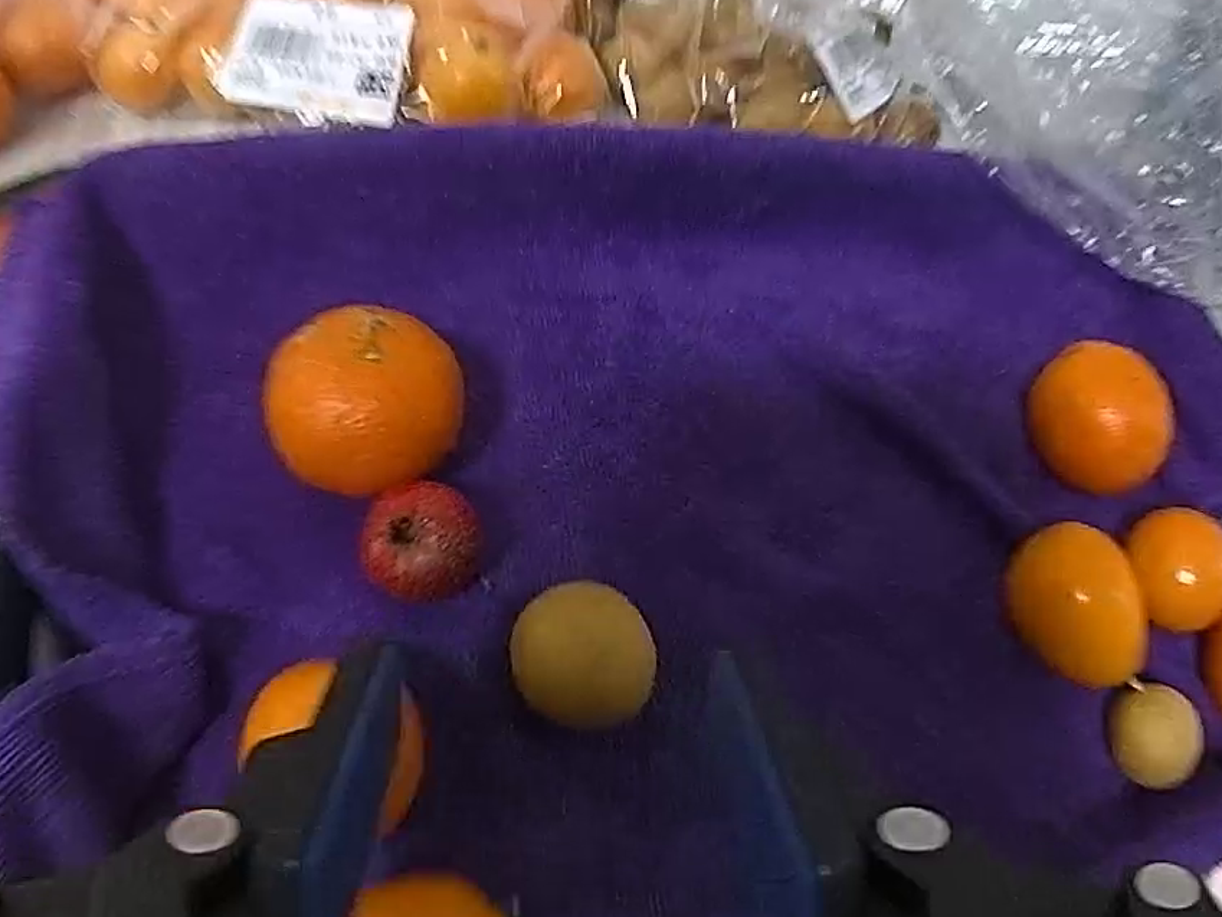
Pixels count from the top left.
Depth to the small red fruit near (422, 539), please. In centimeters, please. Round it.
About 17 centimeters.
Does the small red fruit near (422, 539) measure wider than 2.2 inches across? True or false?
False.
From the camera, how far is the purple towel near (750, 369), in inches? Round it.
About 9 inches.
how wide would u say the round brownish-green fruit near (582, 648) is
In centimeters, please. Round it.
About 3 centimeters.
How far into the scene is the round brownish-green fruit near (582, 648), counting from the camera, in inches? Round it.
About 6 inches.
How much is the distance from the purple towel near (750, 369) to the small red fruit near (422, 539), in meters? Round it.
About 0.10 meters.
